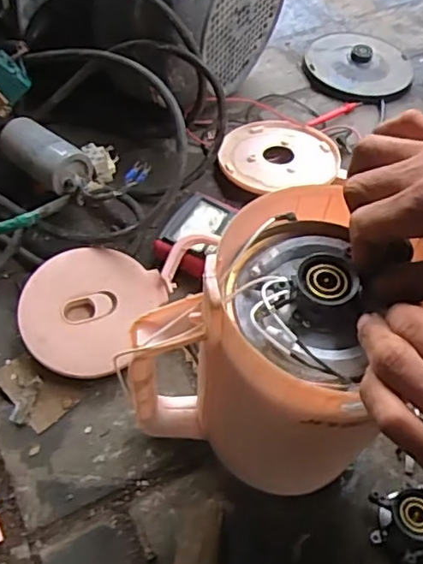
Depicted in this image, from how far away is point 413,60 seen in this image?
883mm

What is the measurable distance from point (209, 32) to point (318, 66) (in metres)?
0.253

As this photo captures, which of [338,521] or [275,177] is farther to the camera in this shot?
[275,177]

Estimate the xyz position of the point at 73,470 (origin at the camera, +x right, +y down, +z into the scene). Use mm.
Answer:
(-113, 153, 493)

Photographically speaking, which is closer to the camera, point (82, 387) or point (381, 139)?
point (381, 139)

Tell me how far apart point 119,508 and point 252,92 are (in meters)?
0.559

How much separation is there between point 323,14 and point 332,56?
0.156 m

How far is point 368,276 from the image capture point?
1.156 feet

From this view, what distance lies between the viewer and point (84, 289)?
0.559 metres

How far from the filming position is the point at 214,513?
1.520 ft

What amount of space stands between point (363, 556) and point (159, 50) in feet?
1.654

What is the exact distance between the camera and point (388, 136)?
354mm

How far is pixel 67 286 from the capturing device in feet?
1.830

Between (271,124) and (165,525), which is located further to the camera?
(271,124)

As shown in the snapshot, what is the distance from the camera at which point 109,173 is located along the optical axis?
64.9 cm

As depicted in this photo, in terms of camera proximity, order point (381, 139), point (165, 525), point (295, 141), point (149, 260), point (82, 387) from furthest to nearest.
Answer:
point (295, 141) → point (149, 260) → point (82, 387) → point (165, 525) → point (381, 139)

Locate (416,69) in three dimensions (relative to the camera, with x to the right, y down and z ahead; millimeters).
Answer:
(304, -315, 870)

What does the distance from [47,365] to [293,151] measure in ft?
1.258

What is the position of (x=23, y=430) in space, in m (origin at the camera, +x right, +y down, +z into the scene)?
(-0.159, 0.124, 0.507)

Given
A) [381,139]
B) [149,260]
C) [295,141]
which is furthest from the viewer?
[295,141]

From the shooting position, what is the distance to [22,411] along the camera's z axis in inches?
20.29

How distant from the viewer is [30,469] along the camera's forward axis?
0.491m

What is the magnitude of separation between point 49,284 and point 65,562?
234mm
